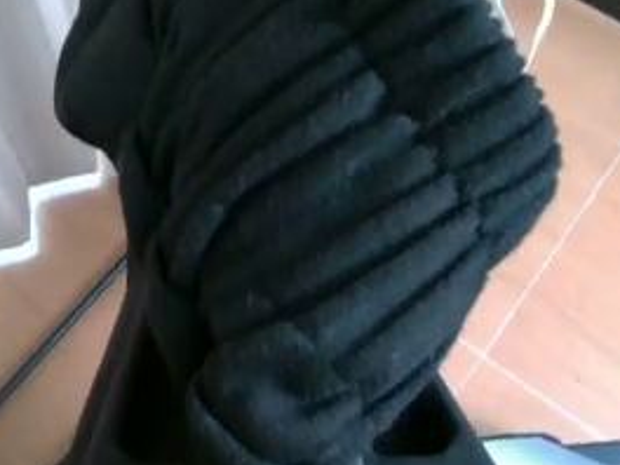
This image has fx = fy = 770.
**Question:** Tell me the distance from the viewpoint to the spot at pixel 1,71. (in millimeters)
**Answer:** I'd say 1053 mm.

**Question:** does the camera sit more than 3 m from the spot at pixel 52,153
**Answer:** no

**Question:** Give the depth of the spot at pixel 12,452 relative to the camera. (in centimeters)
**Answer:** Approximately 123 cm.

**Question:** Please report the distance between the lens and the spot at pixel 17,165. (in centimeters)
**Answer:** About 122 cm.

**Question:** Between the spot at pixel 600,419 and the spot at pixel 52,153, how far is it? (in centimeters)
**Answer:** Roughly 105 cm.

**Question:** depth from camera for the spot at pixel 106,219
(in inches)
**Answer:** 57 in or so.

